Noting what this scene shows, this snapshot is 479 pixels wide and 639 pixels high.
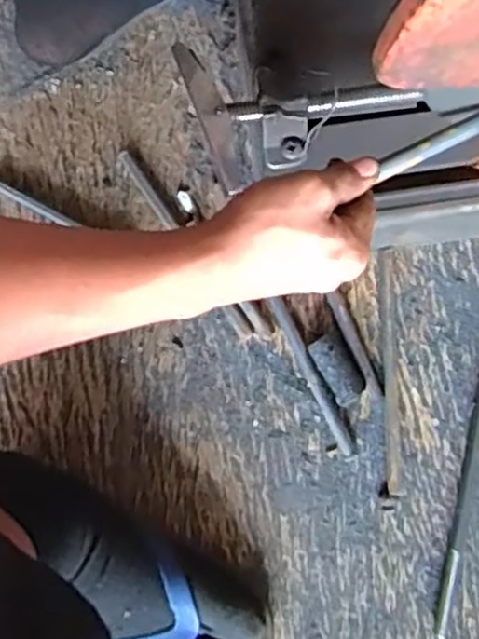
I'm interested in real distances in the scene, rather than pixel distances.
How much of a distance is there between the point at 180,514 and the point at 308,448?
0.377ft

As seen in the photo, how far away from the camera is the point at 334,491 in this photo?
1.871 ft

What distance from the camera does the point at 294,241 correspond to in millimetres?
364

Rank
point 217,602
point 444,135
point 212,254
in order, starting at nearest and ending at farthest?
1. point 212,254
2. point 444,135
3. point 217,602

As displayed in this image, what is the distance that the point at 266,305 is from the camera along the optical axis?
58.4cm

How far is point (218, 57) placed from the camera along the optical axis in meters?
0.620

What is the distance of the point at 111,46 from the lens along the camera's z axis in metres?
0.622

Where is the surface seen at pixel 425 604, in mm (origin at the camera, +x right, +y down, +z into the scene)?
(146, 221, 558)

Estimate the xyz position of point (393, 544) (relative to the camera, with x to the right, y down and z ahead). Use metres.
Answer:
(0.123, 0.177, 0.564)

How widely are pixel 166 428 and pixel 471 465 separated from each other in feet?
0.817

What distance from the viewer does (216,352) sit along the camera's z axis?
23.16 inches

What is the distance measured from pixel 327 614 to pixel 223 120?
386mm

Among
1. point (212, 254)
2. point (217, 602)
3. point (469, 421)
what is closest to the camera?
point (212, 254)

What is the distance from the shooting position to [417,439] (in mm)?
572

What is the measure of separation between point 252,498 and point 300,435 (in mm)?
63

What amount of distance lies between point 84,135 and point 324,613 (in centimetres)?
44.4

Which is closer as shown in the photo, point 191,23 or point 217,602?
point 217,602

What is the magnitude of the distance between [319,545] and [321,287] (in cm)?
25.6

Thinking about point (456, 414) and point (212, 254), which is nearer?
point (212, 254)

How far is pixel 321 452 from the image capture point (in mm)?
574

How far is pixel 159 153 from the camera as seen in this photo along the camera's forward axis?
609 millimetres

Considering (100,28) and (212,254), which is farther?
(100,28)

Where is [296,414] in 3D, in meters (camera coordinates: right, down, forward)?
(0.047, 0.078, 0.579)
